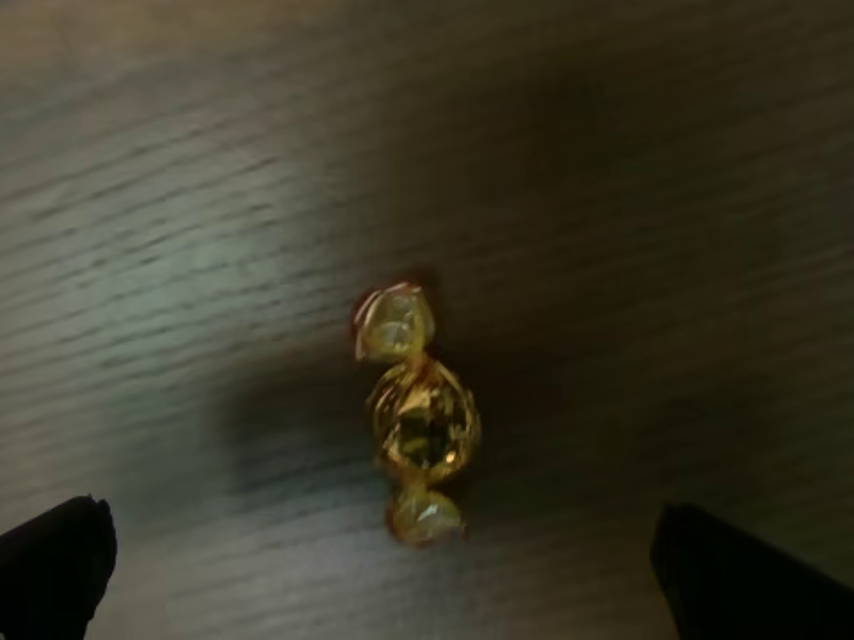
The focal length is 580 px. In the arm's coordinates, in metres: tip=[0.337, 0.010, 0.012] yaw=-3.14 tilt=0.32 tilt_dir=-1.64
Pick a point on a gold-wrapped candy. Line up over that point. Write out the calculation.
Gold-wrapped candy: at (422, 408)
Going straight down, the gripper lands at: (390, 467)
Error right in the image ≈ 0.006 m
Error up in the image ≈ 0.012 m
Image right, in the arm's axes = (cos(yaw), sin(yaw)) = (cos(-3.14), sin(-3.14)) = (-1.000, -0.002)
Image up, in the arm's axes = (-sin(yaw), cos(yaw)) = (0.002, -1.000)
Move = error right * image right + error up * image up = 0.006 * (-1.000, -0.002) + 0.012 * (0.002, -1.000) = (-0.006, -0.012) m
Goal = tip + move = (0.337, 0.010) + (-0.006, -0.012) = (0.331, -0.002) m
Distance to move = sqrt((-0.006)^2 + (-0.012)^2) = 0.013 m
Already lined up (within 0.02 m)? 0.013 < 0.02, so yes
